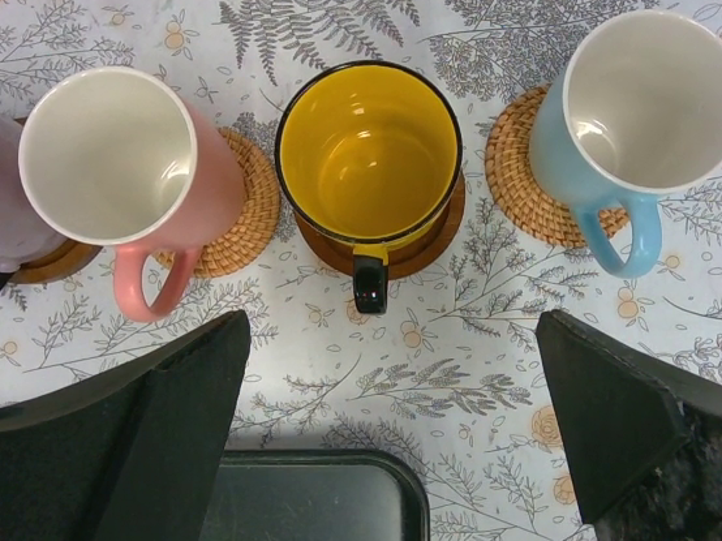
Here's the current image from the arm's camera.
Query: is the pink mug at (125, 168) thinner than 54 millimetres across
Result: No.
